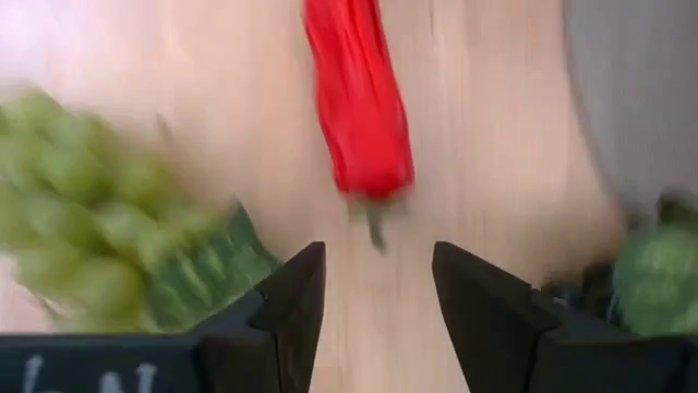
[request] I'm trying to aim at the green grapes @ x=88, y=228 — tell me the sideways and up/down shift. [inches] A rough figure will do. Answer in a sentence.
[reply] Slide 4 in left and 0 in up.
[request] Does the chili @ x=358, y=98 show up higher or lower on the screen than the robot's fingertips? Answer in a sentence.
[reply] The chili @ x=358, y=98 is higher in the picture.
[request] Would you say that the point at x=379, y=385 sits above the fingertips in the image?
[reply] No.
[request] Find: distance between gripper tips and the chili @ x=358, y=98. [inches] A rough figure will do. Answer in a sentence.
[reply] The fingertips are 2 in from the chili @ x=358, y=98.
